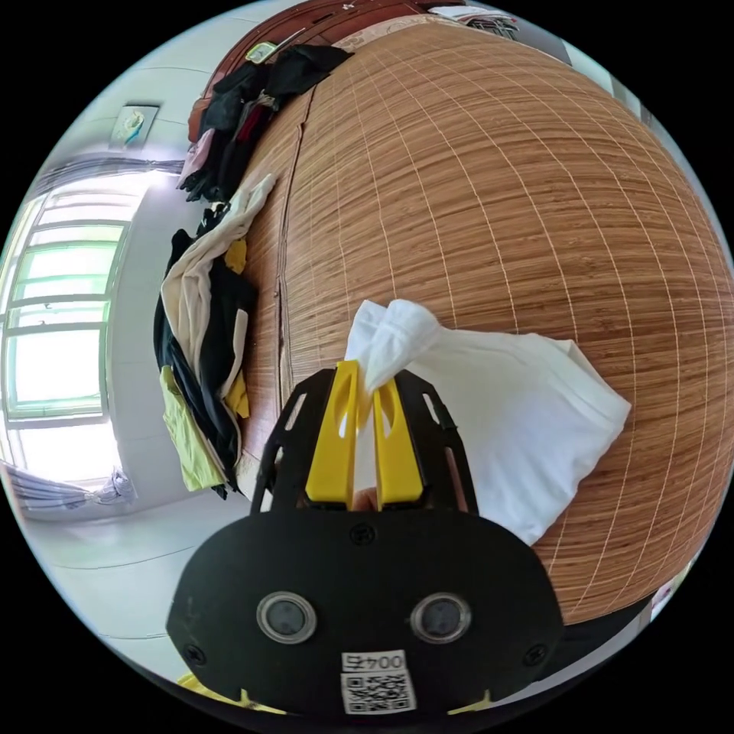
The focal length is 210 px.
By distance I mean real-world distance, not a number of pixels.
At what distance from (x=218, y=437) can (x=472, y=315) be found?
65.4cm

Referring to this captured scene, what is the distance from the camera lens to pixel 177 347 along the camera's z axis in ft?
1.295

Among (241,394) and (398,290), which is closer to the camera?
(398,290)

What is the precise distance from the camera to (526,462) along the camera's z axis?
0.488 ft

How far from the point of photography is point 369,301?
25.4 centimetres

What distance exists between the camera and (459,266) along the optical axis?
0.191 meters

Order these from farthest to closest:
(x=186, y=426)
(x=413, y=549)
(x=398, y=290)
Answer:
(x=186, y=426) → (x=398, y=290) → (x=413, y=549)

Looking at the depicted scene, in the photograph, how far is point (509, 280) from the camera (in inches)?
6.51

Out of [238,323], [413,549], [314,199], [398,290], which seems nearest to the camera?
[413,549]

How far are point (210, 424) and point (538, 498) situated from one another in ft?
2.266

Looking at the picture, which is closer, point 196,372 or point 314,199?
point 314,199

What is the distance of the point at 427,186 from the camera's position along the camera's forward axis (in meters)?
0.199

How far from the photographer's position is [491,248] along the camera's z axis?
0.561ft

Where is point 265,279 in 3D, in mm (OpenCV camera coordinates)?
(-223, -201, 405)

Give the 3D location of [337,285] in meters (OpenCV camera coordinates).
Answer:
(-0.044, -0.123, 0.285)

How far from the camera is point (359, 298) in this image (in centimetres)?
26.5

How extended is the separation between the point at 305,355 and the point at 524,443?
31.0cm

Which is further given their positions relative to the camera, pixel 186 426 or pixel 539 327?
pixel 186 426

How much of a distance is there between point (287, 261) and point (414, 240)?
255 millimetres

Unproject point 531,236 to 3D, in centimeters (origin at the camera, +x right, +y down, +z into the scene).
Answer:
(15.8, -13.2, 14.5)

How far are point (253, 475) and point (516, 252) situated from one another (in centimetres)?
64.5

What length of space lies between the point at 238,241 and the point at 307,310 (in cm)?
42.1

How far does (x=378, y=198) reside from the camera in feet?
0.784
